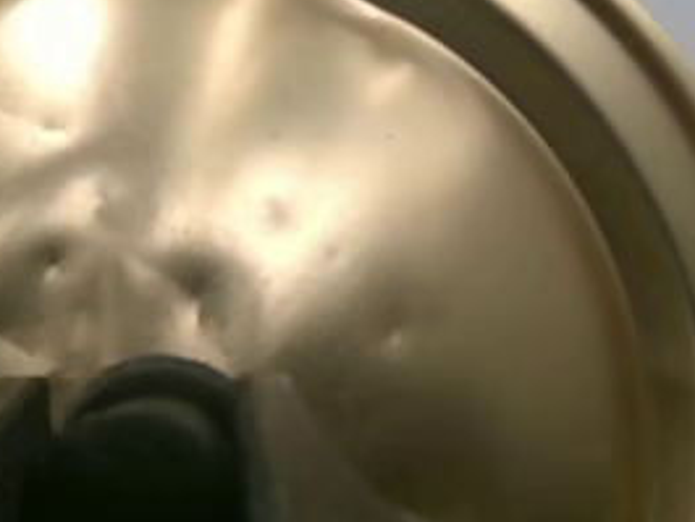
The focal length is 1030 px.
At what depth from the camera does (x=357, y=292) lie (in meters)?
0.139

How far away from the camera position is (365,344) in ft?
0.459

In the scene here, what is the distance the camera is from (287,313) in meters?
0.138

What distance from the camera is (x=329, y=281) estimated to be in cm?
13.9

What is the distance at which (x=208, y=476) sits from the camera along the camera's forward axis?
114 mm

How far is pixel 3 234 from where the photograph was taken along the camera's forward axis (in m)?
0.134

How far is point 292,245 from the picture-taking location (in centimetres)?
13.8

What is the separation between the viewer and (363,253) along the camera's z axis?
5.49 inches
